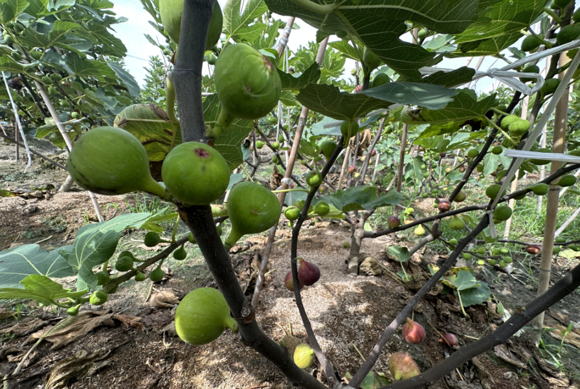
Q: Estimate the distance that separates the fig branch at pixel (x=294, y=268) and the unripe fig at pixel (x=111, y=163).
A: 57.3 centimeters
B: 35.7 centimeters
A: B
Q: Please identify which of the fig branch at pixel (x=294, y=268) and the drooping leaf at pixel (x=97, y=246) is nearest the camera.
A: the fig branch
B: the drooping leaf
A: B
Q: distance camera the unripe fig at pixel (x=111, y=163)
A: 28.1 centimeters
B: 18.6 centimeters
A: B
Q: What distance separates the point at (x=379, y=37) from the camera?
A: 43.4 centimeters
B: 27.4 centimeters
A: B
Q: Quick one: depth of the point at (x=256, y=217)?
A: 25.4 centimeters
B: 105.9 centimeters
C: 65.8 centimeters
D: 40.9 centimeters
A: A
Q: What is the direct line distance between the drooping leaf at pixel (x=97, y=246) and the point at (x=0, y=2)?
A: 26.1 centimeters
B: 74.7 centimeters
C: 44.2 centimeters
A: B
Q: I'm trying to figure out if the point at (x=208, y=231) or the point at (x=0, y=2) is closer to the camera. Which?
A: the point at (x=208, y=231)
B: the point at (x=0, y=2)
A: A
